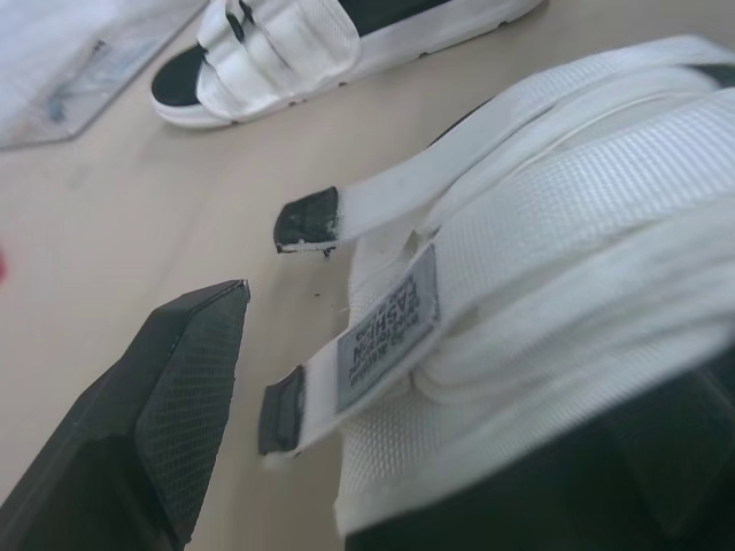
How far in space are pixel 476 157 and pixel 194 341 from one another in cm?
6.1

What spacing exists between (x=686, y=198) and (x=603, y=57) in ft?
0.151

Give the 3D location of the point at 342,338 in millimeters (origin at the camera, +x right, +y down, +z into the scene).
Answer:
(-6, 13, 91)

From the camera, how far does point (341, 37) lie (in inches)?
9.35

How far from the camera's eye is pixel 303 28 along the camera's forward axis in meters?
0.232

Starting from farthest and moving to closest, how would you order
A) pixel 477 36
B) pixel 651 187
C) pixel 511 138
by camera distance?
pixel 477 36
pixel 511 138
pixel 651 187

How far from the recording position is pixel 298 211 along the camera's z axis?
12.2cm

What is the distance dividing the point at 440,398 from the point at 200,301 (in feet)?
0.142

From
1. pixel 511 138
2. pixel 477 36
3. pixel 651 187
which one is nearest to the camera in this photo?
pixel 651 187

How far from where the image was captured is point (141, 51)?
1.564 ft

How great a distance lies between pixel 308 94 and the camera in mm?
264

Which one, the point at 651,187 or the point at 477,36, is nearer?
the point at 651,187

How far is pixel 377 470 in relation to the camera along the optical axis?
7.5 cm

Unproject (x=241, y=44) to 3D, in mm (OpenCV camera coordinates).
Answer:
(-70, -124, 243)

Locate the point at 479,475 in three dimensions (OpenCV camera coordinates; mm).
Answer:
(16, 29, 65)

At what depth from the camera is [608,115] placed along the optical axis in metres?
0.076

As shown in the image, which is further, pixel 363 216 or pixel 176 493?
pixel 363 216

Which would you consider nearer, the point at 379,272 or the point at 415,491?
the point at 415,491

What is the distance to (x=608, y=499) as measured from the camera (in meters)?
0.060

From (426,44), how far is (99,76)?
36.4 cm

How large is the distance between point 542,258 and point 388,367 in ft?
0.099

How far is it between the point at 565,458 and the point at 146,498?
0.057 m

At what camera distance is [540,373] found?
6.1 cm
